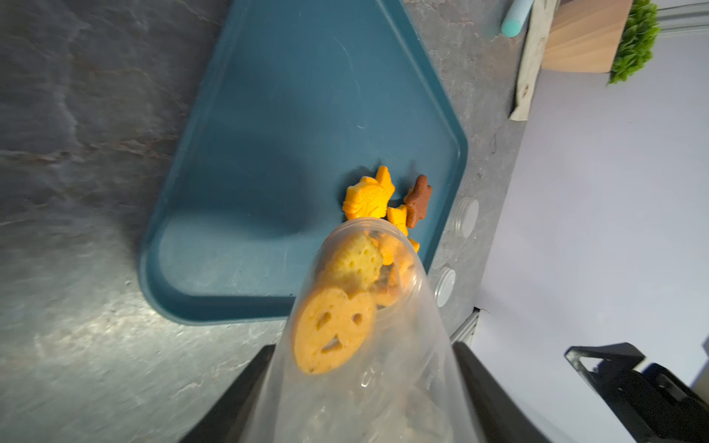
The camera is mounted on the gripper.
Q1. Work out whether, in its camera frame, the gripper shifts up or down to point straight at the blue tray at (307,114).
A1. up

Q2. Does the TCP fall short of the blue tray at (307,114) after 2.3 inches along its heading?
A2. Yes

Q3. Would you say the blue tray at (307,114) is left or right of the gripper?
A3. left

